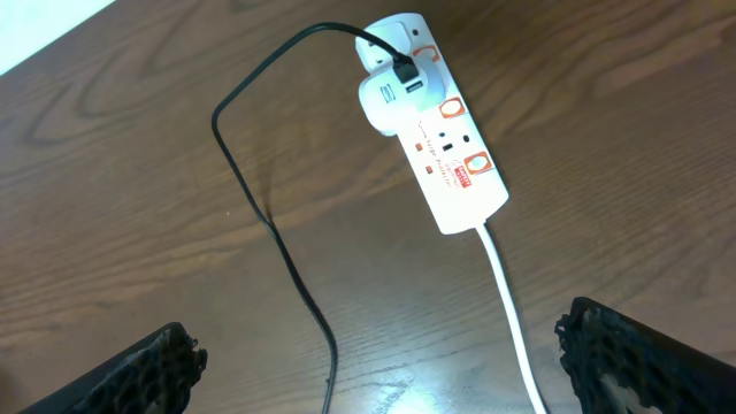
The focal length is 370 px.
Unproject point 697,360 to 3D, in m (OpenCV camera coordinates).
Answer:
(0.057, 0.027, 0.063)

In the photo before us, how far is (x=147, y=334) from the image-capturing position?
417mm

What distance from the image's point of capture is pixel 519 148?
0.33m

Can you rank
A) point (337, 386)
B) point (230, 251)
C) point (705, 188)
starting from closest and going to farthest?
point (705, 188) → point (337, 386) → point (230, 251)

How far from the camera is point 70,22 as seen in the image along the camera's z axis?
18.11 inches

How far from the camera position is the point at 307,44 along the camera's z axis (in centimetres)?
38.6

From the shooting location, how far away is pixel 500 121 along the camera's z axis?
0.34 metres

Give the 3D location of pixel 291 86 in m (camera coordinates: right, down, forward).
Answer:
(-0.076, -0.123, 0.388)

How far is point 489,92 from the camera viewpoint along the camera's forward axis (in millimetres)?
341

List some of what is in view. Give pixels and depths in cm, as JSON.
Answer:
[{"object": "white adapter", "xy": [385, 98], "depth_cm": 30.4}, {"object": "red-marked switch", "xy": [428, 54], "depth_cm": 33.3}]

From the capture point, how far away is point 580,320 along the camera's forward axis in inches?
3.46

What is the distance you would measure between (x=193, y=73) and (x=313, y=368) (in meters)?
0.34

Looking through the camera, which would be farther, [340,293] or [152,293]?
[152,293]

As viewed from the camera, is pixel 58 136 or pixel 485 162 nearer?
pixel 485 162

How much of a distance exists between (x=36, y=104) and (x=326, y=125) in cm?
39.8

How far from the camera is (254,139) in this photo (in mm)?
395

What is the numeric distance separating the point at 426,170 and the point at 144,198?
323 millimetres

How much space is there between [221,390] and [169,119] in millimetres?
304
